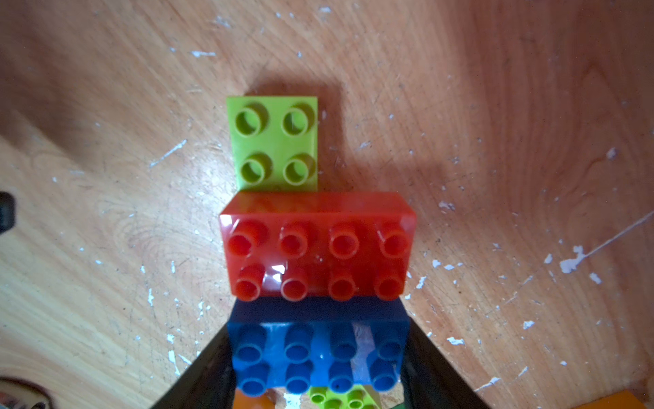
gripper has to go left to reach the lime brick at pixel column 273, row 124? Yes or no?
yes
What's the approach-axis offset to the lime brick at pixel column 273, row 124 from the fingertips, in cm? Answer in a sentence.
The lime brick at pixel column 273, row 124 lies ahead of the gripper tips, along the gripper axis, by 2.0 centimeters.
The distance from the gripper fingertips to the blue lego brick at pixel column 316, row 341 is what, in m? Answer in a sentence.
The blue lego brick at pixel column 316, row 341 sits 0.016 meters from the gripper's fingertips.
